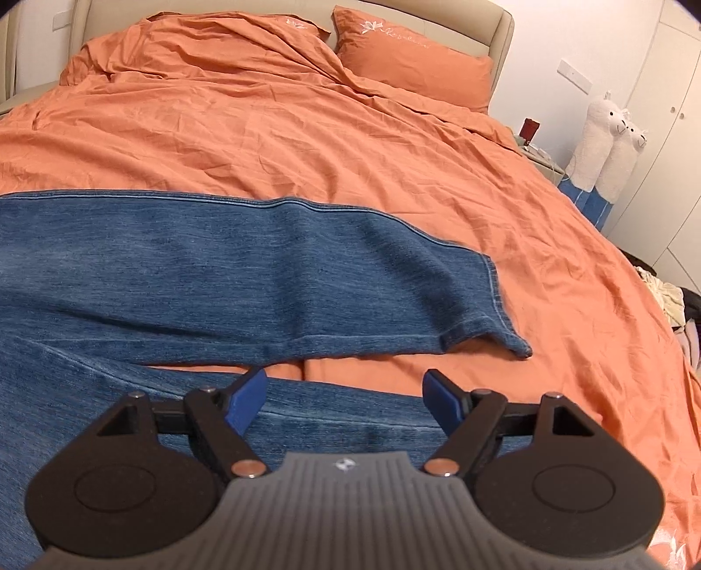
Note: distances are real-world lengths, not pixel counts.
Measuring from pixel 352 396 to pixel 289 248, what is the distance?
156 mm

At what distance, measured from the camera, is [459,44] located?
3.413ft

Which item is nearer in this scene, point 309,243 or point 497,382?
point 497,382

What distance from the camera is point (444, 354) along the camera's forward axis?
0.866 ft

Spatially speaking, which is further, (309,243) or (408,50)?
(408,50)

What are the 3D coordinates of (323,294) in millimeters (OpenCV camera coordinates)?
(-21, 0, 267)

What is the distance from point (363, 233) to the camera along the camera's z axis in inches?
13.55

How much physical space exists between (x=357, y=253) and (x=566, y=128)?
1.991 metres

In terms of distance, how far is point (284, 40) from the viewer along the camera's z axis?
0.738 meters

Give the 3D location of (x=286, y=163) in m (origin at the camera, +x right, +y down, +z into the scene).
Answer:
(-0.087, -0.180, 0.417)

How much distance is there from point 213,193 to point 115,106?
1.428 ft

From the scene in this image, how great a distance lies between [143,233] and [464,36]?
4.911 feet

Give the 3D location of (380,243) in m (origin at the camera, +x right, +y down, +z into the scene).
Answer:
(0.031, -0.052, 0.332)

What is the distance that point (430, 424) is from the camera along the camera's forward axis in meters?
0.203

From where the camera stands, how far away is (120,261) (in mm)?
241

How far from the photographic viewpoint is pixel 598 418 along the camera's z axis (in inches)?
9.64

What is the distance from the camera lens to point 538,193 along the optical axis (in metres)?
0.609

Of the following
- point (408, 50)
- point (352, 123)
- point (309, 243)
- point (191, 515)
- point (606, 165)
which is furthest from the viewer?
point (606, 165)

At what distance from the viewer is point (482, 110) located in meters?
1.037

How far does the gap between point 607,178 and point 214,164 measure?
1.918 meters

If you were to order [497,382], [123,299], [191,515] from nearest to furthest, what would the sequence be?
[191,515] → [123,299] → [497,382]

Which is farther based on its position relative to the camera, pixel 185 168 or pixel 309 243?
pixel 185 168

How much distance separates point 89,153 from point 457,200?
0.549 m
